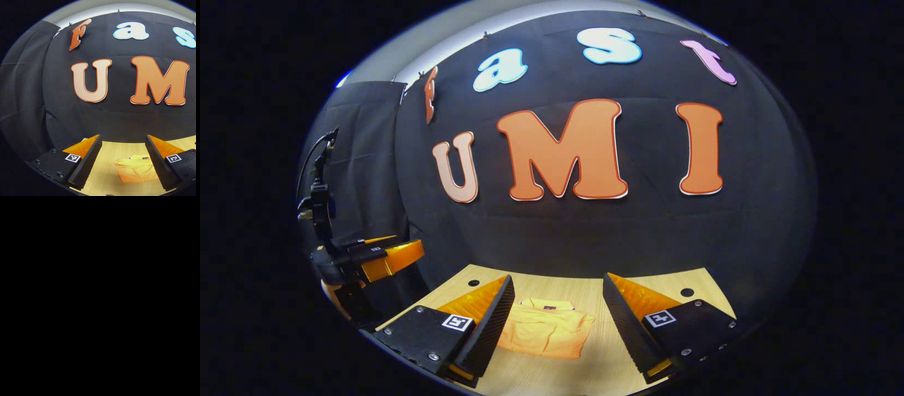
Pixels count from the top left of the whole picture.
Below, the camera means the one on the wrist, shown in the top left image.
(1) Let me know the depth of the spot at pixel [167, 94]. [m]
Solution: About 0.385 m from the camera.
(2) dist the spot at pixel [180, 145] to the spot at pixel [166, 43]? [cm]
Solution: That's roughly 86.8 cm.
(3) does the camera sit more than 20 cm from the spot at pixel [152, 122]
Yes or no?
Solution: Yes.
